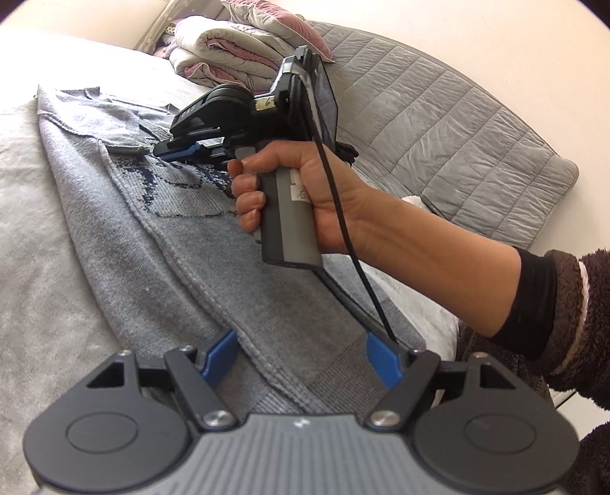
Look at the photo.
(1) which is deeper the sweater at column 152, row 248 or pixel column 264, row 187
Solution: pixel column 264, row 187
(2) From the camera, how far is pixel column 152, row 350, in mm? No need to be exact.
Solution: 115
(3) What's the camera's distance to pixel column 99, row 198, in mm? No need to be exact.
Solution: 155
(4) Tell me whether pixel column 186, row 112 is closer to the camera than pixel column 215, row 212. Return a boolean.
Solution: true
